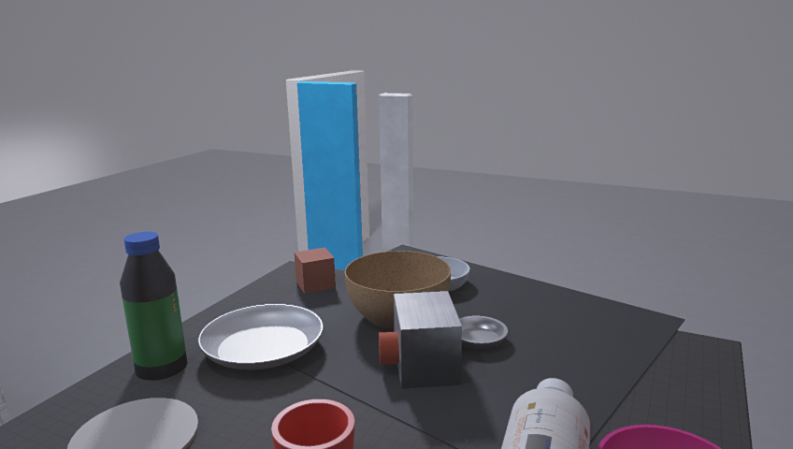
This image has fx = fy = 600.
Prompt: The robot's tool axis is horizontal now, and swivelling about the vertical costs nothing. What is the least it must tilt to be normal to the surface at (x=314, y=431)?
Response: 6°

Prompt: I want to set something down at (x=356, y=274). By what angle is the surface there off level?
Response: 80°

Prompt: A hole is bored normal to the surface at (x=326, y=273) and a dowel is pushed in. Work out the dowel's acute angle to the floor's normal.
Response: 90°

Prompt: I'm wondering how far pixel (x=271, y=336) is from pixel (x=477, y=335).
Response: 223mm

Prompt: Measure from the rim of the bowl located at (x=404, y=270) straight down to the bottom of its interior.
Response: 51mm

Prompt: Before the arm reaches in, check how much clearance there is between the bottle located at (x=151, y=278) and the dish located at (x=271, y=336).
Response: 14mm

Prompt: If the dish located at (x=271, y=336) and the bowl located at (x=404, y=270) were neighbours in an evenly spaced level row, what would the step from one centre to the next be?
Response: 160mm

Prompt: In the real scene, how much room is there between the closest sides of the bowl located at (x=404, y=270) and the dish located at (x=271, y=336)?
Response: 41mm

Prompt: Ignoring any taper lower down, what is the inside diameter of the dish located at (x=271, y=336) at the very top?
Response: 124mm

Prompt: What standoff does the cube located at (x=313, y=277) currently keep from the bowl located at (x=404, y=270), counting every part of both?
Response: 57mm

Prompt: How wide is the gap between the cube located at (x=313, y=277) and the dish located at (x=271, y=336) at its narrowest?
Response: 77mm

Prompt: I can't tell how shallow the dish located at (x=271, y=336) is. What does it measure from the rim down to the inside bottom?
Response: 17mm

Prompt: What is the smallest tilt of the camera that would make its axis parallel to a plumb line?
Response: 72°

